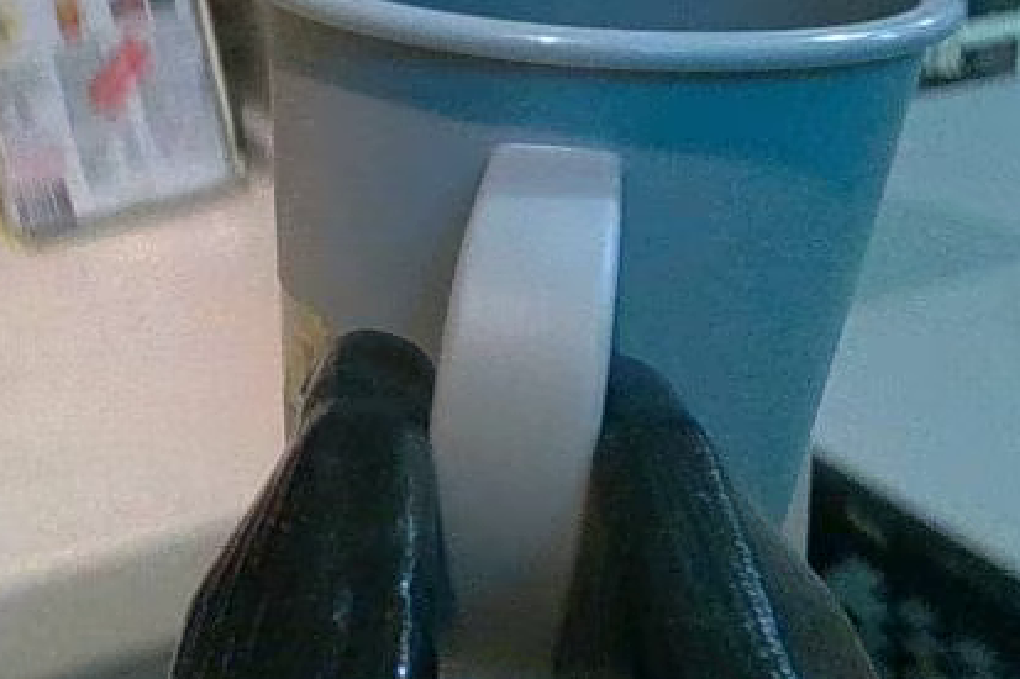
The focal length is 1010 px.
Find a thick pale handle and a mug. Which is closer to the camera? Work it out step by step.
Thick pale handle: pixel (527, 334), depth ~ 7.4 cm
Mug: pixel (571, 141), depth ~ 9.6 cm
Compare the depths: 7.4 < 9.6
Closer: thick pale handle
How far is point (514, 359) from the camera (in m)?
0.073
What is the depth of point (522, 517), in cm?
7.4
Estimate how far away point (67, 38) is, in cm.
51.1
